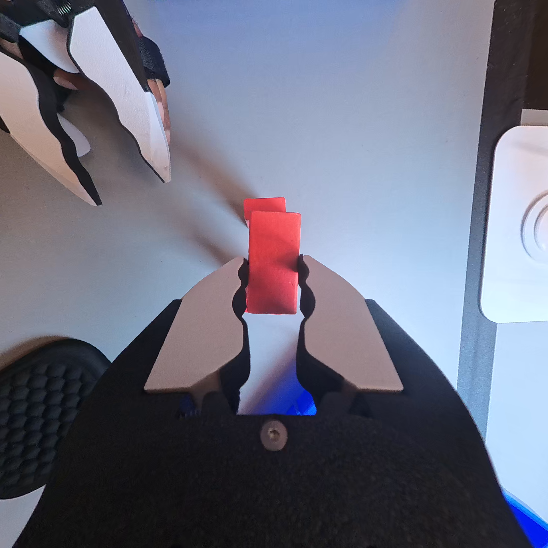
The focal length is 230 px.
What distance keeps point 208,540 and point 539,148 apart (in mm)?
425

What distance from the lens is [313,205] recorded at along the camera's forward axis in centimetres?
25.3

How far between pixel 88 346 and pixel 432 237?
40.1 centimetres

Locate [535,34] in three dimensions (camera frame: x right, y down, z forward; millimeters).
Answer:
(282, -259, 248)

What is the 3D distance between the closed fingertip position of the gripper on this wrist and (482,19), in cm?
35.4

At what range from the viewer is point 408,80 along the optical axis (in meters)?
0.244

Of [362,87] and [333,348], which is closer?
[333,348]

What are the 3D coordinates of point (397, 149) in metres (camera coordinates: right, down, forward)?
(0.135, -0.137, 0.252)

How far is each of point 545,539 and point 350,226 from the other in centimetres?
38.0

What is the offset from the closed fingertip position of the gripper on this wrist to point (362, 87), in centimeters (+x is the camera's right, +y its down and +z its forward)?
(9.3, -18.8, 9.7)

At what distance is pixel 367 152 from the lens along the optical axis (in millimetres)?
250

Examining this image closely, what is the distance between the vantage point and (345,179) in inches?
9.91

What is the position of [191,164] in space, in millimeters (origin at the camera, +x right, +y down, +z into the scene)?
(-85, -113, 237)

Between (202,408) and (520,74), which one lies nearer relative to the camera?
(202,408)

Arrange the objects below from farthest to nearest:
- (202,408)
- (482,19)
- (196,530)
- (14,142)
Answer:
(482,19) > (14,142) > (202,408) > (196,530)

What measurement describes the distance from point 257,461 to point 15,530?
0.453 m

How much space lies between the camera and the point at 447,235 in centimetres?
26.9

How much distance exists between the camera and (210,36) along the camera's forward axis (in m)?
0.224

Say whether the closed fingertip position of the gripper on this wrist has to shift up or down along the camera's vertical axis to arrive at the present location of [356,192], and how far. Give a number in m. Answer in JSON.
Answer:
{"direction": "up", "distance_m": 0.082}

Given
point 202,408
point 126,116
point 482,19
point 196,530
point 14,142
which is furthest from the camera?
point 482,19

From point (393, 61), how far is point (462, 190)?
0.157 meters

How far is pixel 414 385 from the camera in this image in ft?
0.207

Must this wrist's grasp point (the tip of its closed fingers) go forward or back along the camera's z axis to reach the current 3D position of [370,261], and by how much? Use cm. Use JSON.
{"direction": "forward", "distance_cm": 12.1}

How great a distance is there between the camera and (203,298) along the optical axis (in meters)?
0.095

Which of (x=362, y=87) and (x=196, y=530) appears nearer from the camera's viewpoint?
(x=196, y=530)

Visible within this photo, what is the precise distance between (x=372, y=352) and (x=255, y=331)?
20.4 cm

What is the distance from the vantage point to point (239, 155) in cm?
24.0
